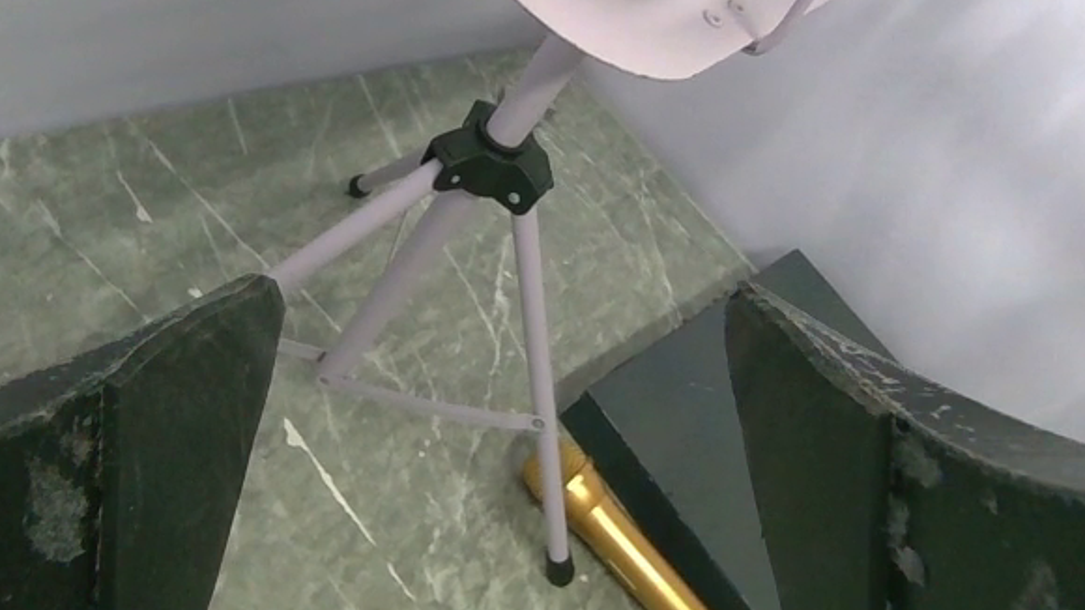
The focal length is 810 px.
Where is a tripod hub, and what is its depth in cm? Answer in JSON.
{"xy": [491, 159], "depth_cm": 38.3}
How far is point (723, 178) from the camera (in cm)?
102.4
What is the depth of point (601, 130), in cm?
99.3
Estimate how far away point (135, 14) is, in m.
0.568
